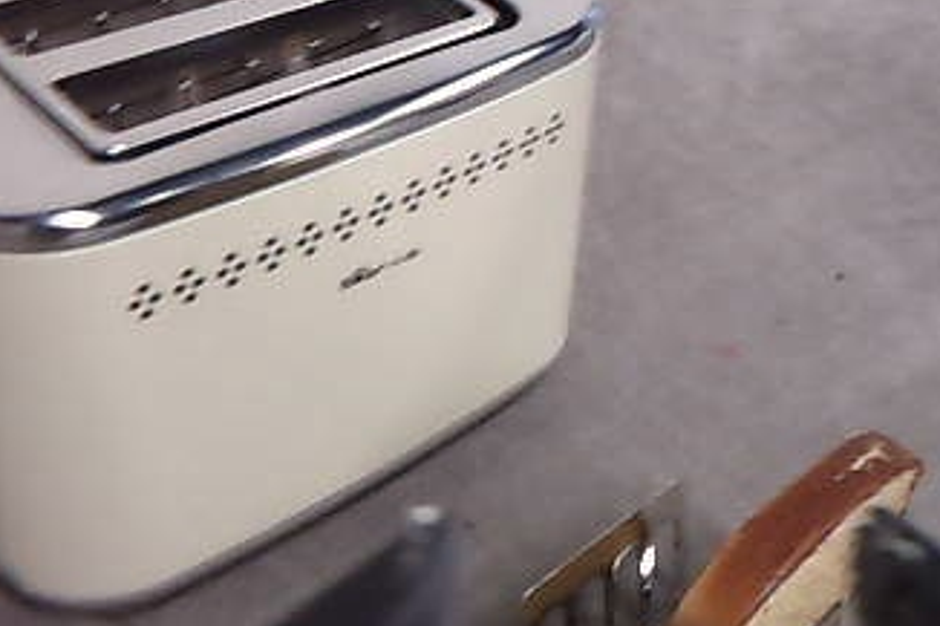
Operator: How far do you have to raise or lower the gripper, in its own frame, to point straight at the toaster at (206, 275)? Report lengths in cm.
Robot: down: 5.9 cm
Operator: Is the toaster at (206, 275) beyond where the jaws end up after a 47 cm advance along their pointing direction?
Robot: no
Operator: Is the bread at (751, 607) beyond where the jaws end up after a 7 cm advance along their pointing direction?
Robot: yes
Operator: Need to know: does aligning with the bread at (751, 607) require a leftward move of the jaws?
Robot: no
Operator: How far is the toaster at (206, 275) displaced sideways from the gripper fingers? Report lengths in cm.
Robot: left: 13.3 cm
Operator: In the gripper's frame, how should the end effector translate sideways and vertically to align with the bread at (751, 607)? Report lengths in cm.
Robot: right: 2.4 cm, down: 12.4 cm
